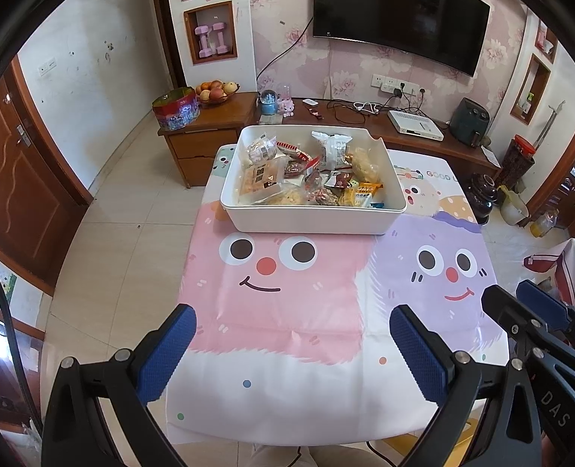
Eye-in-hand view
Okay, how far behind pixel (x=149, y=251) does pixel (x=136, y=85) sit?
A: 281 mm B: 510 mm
B
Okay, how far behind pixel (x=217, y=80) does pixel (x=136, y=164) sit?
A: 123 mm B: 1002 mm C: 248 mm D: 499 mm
D
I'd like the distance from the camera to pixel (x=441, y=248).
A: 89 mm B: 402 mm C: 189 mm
B
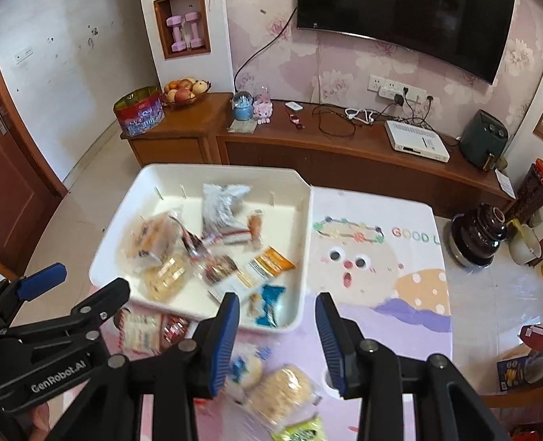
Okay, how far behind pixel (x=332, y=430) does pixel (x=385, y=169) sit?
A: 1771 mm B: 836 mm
B
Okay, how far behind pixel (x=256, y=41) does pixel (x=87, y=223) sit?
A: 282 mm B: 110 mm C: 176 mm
A
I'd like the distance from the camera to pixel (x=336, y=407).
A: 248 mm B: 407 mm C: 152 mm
A
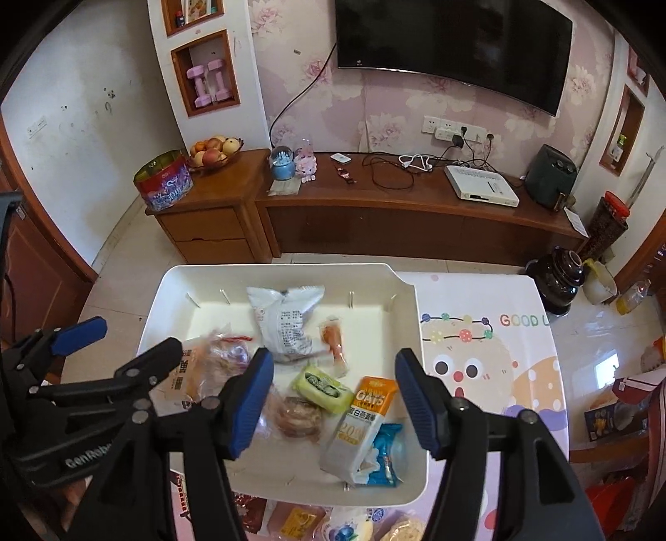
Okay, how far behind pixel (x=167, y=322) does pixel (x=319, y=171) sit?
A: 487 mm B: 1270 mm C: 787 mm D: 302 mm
C
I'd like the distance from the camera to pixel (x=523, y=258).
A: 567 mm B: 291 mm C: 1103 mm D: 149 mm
C
